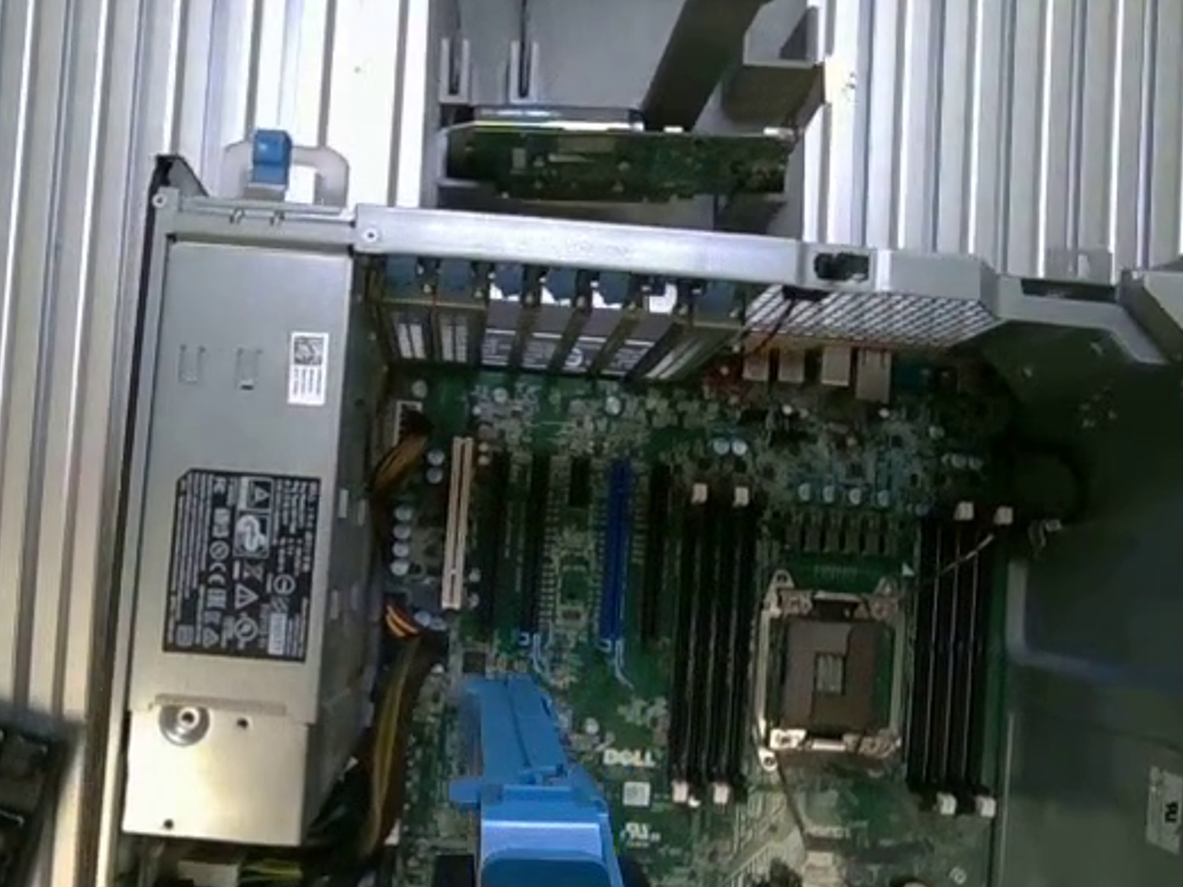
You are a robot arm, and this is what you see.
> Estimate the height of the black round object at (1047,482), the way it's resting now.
Approximately 69 mm.
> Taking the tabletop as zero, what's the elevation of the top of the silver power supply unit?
Approximately 169 mm.
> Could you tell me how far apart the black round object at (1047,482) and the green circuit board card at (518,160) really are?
Approximately 301 mm.
